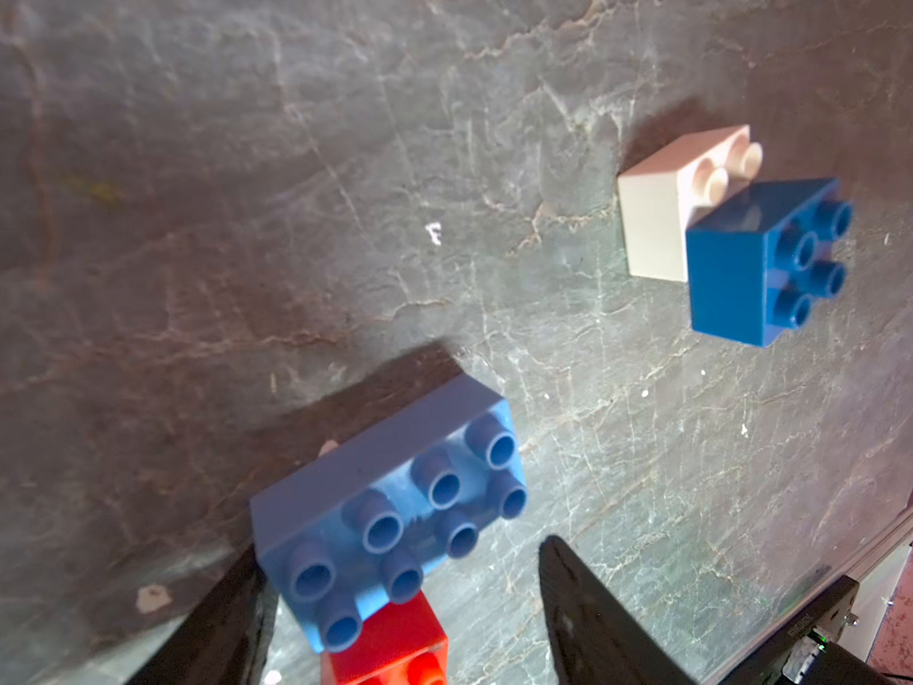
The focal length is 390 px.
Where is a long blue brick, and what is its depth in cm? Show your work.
Pixel: (759, 248)
Edges: (766, 182), (775, 338)
Apparent size = sqrt((775 - 766)^2 + (338 - 182)^2) = 156 px
True size: about 4.2 cm
Distance from the camera = focal length * true size / apparent size = 390 * 4.2 / 156 = 10.5 cm
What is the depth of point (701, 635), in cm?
24.2
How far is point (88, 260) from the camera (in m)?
0.069
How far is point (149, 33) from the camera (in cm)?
6.5
